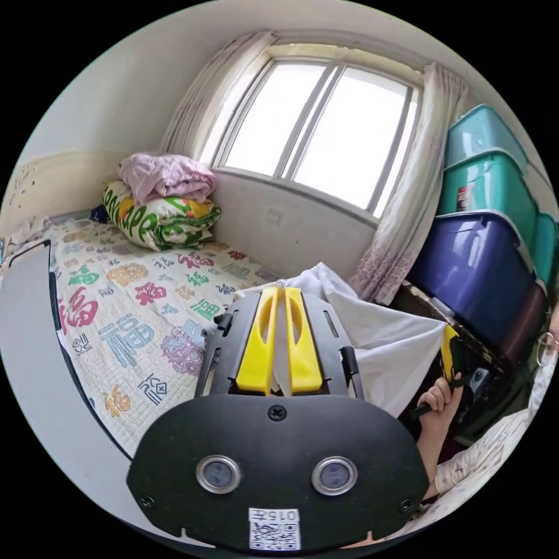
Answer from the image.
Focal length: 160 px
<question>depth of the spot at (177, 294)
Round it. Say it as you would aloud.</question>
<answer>seventy-five centimetres</answer>
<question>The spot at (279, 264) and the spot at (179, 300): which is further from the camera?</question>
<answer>the spot at (279, 264)</answer>
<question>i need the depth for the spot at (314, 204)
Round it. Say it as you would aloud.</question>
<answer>one hundred twenty-four centimetres</answer>
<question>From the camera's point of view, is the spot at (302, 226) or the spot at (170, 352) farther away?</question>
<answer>the spot at (302, 226)</answer>
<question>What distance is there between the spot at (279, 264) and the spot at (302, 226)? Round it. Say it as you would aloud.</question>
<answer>forty centimetres</answer>
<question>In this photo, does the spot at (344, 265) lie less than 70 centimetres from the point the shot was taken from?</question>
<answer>no</answer>
